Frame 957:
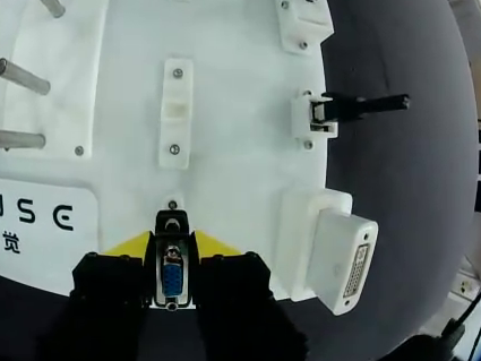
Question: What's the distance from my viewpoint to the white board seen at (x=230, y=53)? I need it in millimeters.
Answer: About 122 millimeters.

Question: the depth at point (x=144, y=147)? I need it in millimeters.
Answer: Estimated at 116 millimeters.

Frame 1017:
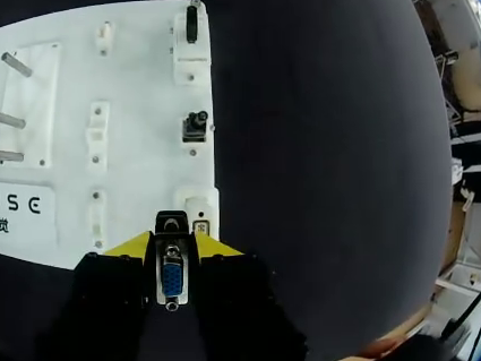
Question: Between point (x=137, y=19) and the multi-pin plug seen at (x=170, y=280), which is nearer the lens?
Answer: Going with the multi-pin plug seen at (x=170, y=280).

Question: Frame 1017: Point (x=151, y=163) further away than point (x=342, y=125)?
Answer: no

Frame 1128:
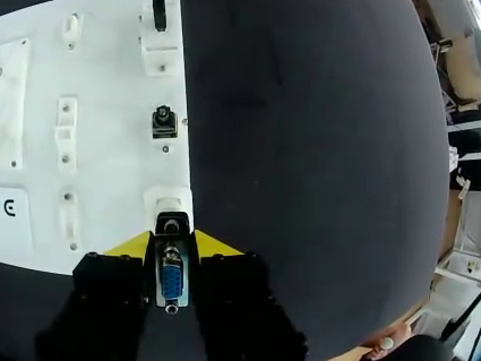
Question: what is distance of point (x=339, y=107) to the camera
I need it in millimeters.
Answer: The depth is 221 millimeters.

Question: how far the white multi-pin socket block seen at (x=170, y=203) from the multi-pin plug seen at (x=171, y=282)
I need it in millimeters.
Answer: The distance is about 49 millimeters.

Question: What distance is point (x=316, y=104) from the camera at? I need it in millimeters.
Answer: That's 212 millimeters.

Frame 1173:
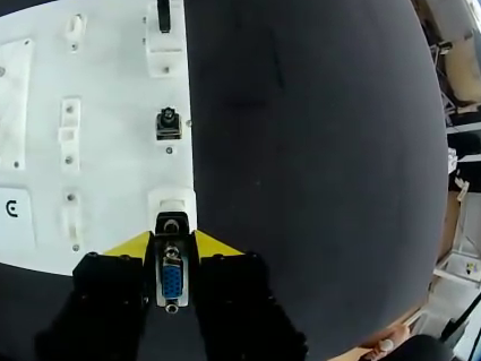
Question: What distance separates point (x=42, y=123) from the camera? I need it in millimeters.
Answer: Around 136 millimeters.

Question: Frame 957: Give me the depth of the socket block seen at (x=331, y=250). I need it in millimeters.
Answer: The camera is 102 millimeters from the socket block seen at (x=331, y=250).

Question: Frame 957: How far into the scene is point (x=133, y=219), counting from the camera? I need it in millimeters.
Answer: Around 119 millimeters.

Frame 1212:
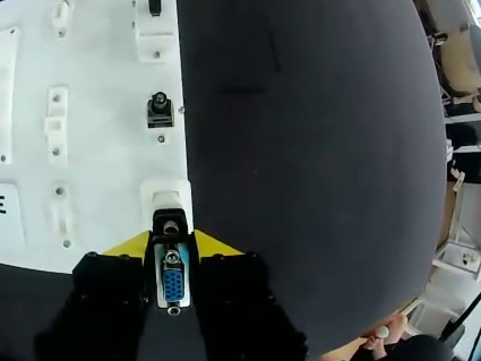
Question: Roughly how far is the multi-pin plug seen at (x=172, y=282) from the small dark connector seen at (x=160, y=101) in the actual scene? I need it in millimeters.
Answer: Somewhere around 100 millimeters.

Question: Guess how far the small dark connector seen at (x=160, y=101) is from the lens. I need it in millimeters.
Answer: I'd estimate 128 millimeters.

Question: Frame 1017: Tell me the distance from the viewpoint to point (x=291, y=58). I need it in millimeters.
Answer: Roughly 217 millimeters.

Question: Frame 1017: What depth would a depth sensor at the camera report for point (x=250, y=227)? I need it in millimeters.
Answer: Around 211 millimeters.

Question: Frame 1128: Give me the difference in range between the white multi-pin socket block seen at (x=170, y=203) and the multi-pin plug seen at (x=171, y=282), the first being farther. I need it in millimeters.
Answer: The white multi-pin socket block seen at (x=170, y=203) is 30 millimeters farther back.

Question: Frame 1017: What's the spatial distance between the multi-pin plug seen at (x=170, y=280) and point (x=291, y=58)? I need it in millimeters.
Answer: Around 221 millimeters.

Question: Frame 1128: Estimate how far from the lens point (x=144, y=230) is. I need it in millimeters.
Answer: Around 169 millimeters.

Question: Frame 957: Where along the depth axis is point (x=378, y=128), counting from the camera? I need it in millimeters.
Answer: 172 millimeters or so.

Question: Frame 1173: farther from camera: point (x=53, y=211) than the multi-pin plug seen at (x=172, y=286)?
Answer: yes

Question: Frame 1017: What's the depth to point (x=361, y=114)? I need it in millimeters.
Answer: The depth is 243 millimeters.

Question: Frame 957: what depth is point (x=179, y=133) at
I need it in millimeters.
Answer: Roughly 118 millimeters.

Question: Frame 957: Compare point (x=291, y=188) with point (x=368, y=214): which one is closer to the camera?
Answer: That would be point (x=291, y=188).

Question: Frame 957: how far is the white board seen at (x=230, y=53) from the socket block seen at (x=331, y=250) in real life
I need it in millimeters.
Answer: My estimate is 115 millimeters.

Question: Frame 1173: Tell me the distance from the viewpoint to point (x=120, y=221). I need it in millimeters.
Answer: Somewhere near 163 millimeters.

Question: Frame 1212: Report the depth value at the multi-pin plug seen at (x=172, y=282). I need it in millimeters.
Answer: 106 millimeters or so.

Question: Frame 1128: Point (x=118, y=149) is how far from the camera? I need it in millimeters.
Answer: It's about 157 millimeters away.

